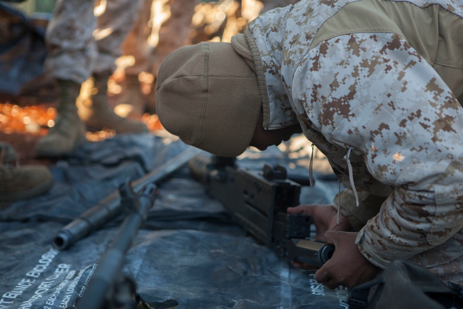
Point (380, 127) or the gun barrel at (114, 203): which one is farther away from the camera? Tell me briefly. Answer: Farther: the gun barrel at (114, 203)
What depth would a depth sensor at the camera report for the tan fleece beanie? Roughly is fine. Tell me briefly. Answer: Roughly 1.3 m.
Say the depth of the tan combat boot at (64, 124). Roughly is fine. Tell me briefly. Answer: Looks like 2.4 m.
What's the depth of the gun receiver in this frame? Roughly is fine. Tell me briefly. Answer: Depth: 1.6 m.
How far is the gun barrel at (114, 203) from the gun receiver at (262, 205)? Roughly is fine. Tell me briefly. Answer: Best guess: 0.4 m.
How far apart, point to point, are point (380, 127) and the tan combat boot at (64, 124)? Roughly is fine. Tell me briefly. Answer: ~1.5 m
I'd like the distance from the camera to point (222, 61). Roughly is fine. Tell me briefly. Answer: Approximately 1.3 m.
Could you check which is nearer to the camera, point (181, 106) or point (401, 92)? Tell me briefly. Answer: Point (401, 92), it seems.
